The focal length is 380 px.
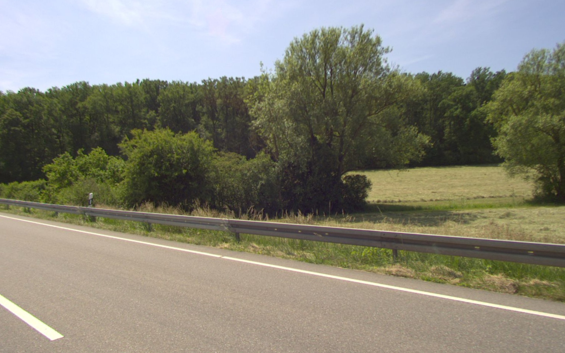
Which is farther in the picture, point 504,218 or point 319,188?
point 319,188

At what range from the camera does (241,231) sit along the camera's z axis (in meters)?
8.92

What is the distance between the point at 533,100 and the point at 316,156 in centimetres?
1806

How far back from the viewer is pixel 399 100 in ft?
92.5

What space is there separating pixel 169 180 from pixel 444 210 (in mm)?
20595

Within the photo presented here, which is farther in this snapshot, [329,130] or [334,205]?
[334,205]

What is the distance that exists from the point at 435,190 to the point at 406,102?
25432 millimetres

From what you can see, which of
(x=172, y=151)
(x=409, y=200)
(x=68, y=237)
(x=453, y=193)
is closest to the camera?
(x=68, y=237)

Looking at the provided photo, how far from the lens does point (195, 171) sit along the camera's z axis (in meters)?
26.0

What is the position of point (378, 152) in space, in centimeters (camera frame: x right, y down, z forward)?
(736, -181, 2975)

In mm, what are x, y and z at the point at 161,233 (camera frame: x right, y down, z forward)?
(-3683, 1690, 11127)

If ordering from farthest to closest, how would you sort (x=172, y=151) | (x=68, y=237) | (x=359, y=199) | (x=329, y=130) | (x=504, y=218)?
(x=359, y=199)
(x=329, y=130)
(x=172, y=151)
(x=504, y=218)
(x=68, y=237)

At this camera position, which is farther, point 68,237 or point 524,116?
point 524,116

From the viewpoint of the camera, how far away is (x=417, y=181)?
65285 millimetres

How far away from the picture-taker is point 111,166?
38.6 m

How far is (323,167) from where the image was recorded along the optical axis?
28.5 meters

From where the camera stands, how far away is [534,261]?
5.42m

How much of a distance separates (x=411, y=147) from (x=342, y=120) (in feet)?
23.9

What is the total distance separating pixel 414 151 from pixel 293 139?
32.4ft

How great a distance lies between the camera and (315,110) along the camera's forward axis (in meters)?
30.4

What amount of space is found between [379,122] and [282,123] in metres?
8.98

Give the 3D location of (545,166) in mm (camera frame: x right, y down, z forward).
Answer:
(20914, -746, 31635)

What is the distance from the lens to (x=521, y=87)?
32.0 meters
